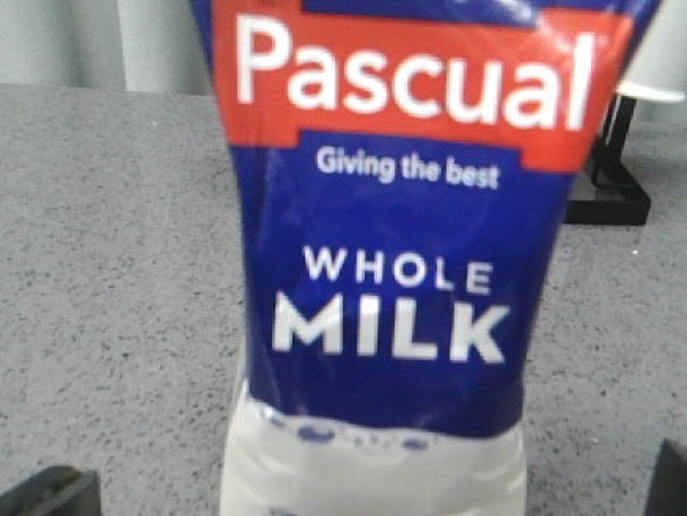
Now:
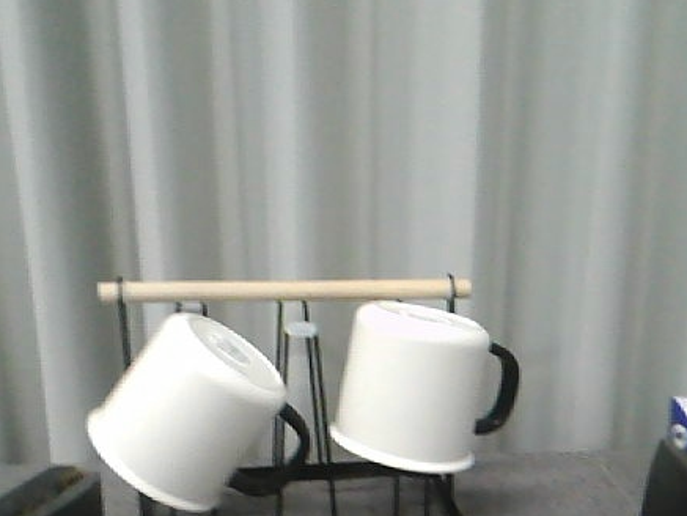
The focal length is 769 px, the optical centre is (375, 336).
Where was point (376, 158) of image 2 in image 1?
out of view
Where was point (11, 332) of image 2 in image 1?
out of view
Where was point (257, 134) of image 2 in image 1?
out of view
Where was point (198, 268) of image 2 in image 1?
out of view
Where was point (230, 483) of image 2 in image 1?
hidden
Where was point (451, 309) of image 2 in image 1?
out of view
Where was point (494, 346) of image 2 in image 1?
out of view
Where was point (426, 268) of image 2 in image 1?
out of view
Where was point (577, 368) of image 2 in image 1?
out of view
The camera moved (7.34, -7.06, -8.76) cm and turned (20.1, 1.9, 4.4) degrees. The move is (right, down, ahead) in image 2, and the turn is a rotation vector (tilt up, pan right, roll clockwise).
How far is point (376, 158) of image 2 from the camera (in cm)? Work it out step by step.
Same point in image 1: out of view, so can't triangulate
Depth by eye ≈ 62.8 cm
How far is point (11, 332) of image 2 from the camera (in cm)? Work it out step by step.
Same point in image 1: out of view, so can't triangulate
Depth by eye ≈ 65.4 cm
